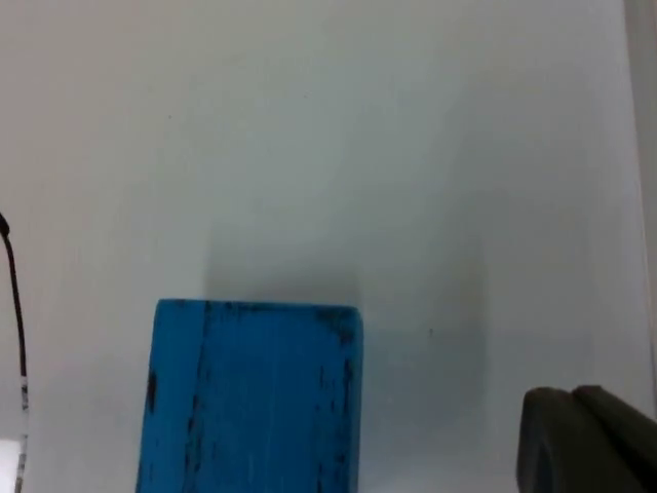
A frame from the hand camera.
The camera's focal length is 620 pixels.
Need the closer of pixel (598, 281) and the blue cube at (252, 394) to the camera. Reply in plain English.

Going with the blue cube at (252, 394).

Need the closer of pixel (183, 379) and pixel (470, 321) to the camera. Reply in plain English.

Going with pixel (183, 379).

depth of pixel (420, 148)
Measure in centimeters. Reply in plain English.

That's 20.6 cm.

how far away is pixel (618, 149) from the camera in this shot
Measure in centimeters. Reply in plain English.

Somewhere near 19.9 cm.

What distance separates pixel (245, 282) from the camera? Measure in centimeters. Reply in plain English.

I'd say 20.3 cm.

